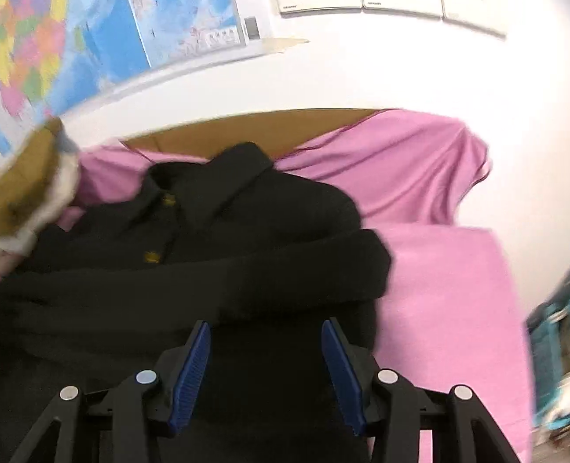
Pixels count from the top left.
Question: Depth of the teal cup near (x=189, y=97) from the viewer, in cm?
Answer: There isn't a teal cup in this view.

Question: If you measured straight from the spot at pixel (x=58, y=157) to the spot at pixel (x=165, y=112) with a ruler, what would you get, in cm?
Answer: about 22.6 centimeters

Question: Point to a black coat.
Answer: (x=218, y=236)

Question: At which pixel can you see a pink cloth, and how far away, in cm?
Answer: (x=451, y=307), 15.8 centimeters

